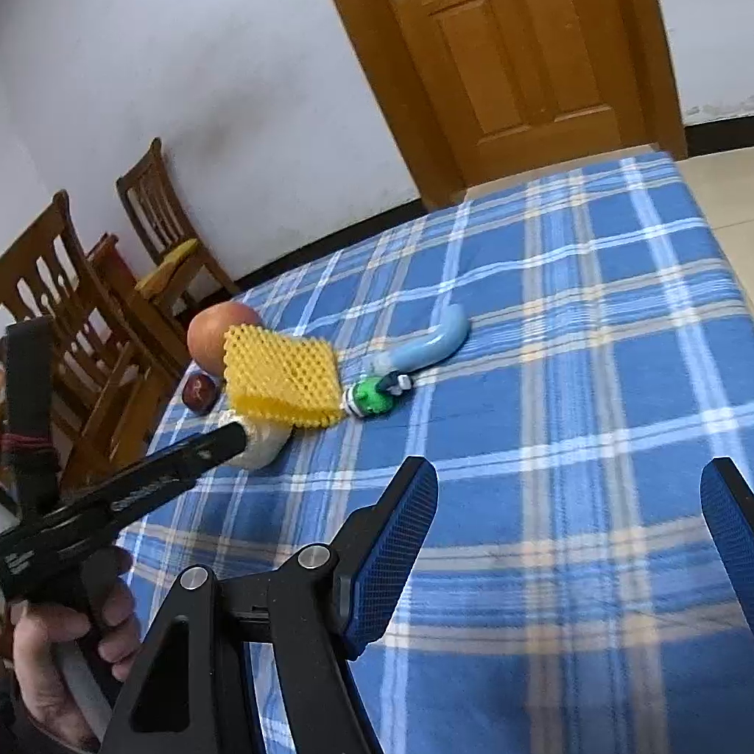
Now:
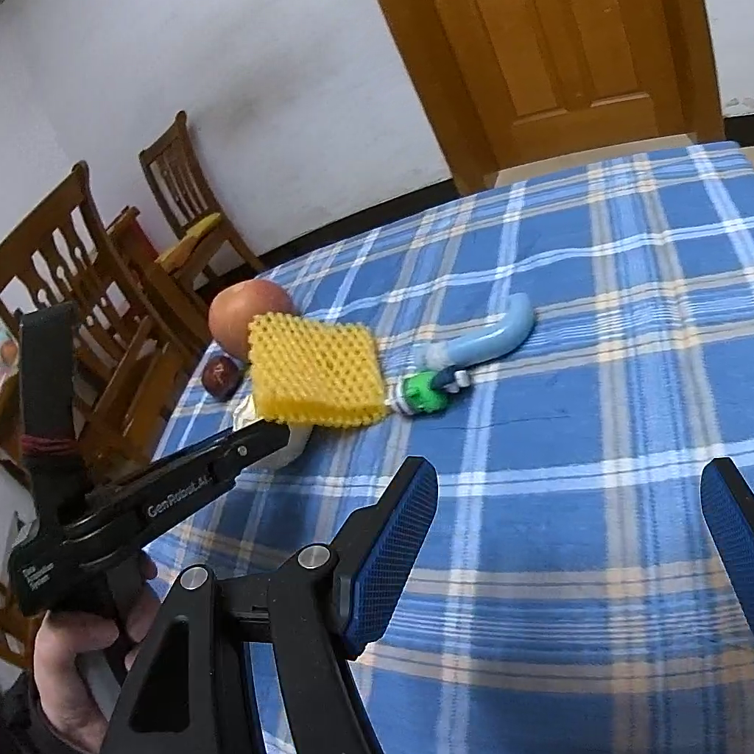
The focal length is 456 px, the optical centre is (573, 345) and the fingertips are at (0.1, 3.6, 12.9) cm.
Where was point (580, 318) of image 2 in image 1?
[509, 324]
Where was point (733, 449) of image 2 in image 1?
[635, 433]
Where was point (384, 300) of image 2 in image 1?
[343, 317]
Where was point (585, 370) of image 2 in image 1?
[510, 369]
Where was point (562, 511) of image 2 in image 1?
[485, 493]
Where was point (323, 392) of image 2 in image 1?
[288, 395]
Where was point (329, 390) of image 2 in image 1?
[293, 393]
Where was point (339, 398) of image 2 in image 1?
[301, 401]
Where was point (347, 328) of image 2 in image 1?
[311, 342]
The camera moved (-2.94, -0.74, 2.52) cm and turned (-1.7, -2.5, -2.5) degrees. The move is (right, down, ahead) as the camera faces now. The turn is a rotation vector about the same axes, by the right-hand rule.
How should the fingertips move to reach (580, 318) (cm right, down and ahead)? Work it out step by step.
In image 1: (509, 324)
Lens distortion: small
Corrected for the turn = (509, 324) rotated by (1.7, 2.5, 2.5) degrees = (530, 308)
Parallax in x = 530 − 580 = -50 px
Pixels from centre = 530 − 573 = -43 px
Depth = (focal length × move right − pixels from centre × move ahead) ÷ parallax = (456 × (-2.94) − (-43) × 2.52) ÷ (-50) = (-1340.64 − (-108.36)) ÷ (-50) = -1232.28 ÷ (-50) = 24.6 cm
Right of the camera = (x − centre x) × depth ÷ focal length = (580 − 573) × 24.6 ÷ 456 = 0.4 cm
Down from the camera = (y − centre y) × depth ÷ focal length = (318 − 345) × 24.6 ÷ 456 = -1.5 cm
Offset = (right, down, depth) − fingertips = (0.4, -1.5, 24.6) − (0.1, 3.6, 12.9) = (0.3, -5.1, 11.7) cm
Between the fingers? no
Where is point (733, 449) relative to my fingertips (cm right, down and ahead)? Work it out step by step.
In image 1: (635, 433)
Lens distortion: too large to triangulate
Depth by eye ≈ 17.2 cm
Right of the camera ≈ 6.4 cm
Down from the camera ≈ 4.2 cm
Offset = (right, down, depth) − fingertips = (6.4, 4.2, 17.2) − (0.1, 3.6, 12.9) = (6.3, 0.6, 4.3) cm
Between the fingers? no
